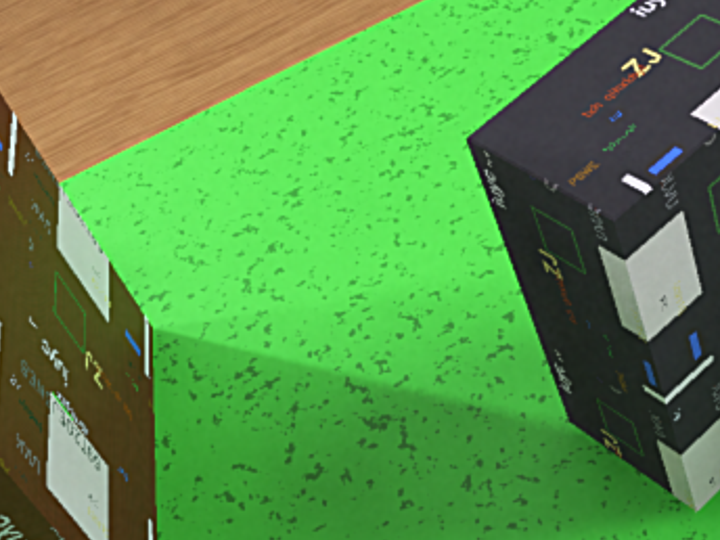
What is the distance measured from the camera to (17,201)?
584 millimetres

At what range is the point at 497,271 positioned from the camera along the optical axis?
65.4 centimetres

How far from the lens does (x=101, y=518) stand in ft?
1.832

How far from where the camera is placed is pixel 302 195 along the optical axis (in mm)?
735

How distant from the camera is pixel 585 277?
0.476 metres

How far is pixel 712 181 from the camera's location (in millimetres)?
453

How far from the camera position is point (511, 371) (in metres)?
0.611

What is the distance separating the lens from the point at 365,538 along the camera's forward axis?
1.891 feet

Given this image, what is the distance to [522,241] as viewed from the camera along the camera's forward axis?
499mm
